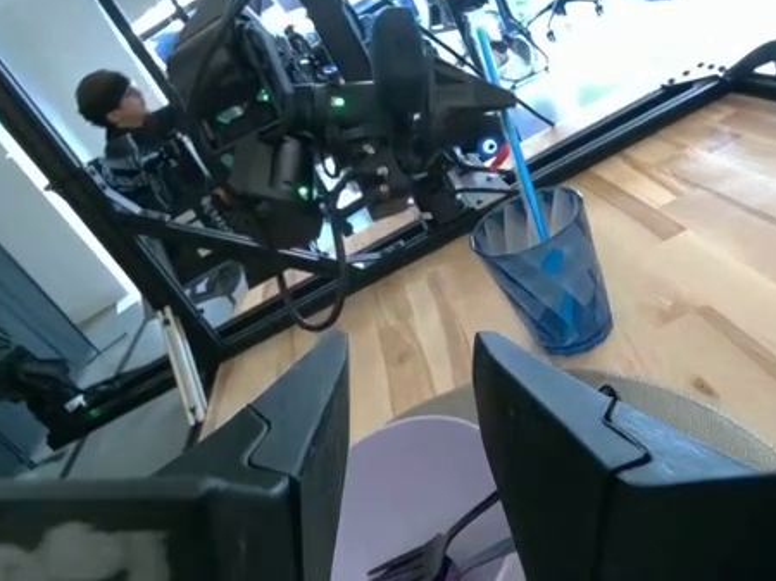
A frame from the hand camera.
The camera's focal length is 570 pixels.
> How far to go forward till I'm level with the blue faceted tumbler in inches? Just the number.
11.1
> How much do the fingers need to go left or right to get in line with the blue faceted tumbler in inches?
right: 4.6
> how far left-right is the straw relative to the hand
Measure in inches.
right: 4.4
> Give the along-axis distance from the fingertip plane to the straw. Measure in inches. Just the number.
12.5
